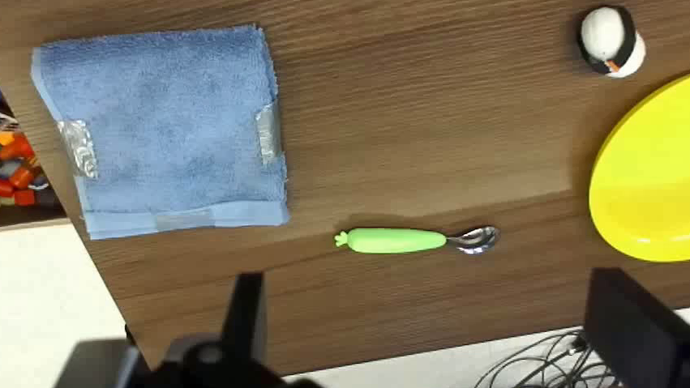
Compare the depth of the spot at (486, 259) and the spot at (33, 109). Which is farther?

spot at (486, 259)

Compare the depth of the spot at (392, 78) and the spot at (86, 320). Which is farther?

spot at (86, 320)

Compare the depth of the spot at (371, 146) and the spot at (32, 235). Which is farther?

spot at (32, 235)

Give the 3D distance separating the spot at (33, 109) and the spot at (371, 146). Measure in cm. A rough figure will do. Just the number.

27

What is the distance between the spot at (486, 259) and the spot at (80, 49), measured point to point (cm)? A rough figure will do. Just the number.

40

Give me the range from the camera to the spot at (80, 49). Measure in cm. A rough figure will do. Just the number.

43

